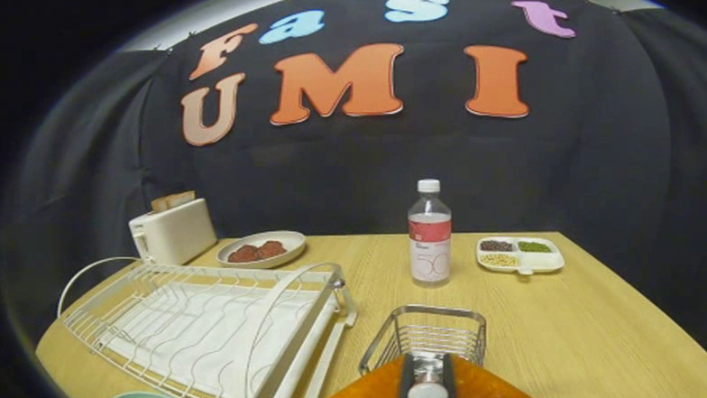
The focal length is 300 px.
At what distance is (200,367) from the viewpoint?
0.857 feet

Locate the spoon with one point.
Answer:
[427,394]

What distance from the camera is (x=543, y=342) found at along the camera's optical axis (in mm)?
250

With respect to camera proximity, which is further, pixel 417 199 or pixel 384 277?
pixel 417 199

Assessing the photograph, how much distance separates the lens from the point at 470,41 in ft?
1.988

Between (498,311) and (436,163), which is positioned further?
(436,163)

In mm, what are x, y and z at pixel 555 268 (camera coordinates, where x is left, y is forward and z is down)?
(-335, 398, 122)

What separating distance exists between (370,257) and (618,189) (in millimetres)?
678

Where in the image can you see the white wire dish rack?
[213, 335]

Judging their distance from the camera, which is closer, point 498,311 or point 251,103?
point 498,311

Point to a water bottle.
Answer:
(429, 233)

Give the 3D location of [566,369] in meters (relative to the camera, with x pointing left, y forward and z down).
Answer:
(-0.217, 0.197, 0.197)

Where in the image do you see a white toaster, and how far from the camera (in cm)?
[172,230], 59.2 cm

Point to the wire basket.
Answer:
[427, 337]

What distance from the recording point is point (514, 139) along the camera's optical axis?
61.8 centimetres

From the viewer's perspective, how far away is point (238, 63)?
0.755 meters

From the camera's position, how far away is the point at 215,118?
802 mm

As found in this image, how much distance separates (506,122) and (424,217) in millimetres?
418

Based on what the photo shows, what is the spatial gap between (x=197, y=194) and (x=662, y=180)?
1397 millimetres

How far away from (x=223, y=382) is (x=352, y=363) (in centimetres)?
15.2

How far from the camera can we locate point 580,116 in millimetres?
570

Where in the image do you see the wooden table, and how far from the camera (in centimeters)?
[601, 345], 21.3 centimeters

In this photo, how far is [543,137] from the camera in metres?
0.601
